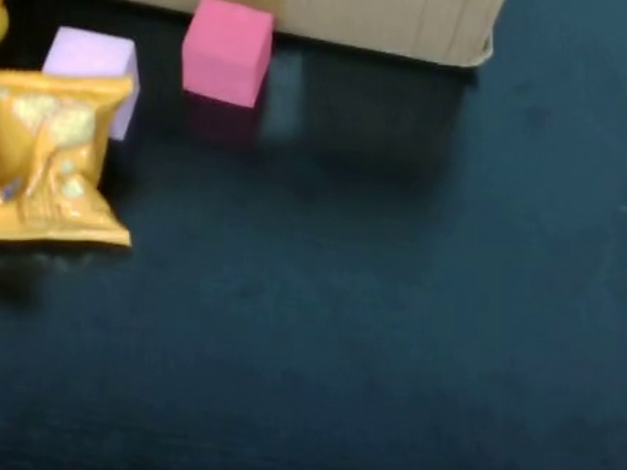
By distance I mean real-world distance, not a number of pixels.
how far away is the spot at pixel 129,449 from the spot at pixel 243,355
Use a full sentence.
The spot at pixel 243,355 and the spot at pixel 129,449 are 6.1 cm apart.
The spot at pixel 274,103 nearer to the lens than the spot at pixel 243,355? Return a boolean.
false
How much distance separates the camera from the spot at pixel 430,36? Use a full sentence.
The depth of the spot at pixel 430,36 is 47.0 cm.
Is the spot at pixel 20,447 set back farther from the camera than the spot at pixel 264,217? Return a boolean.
false
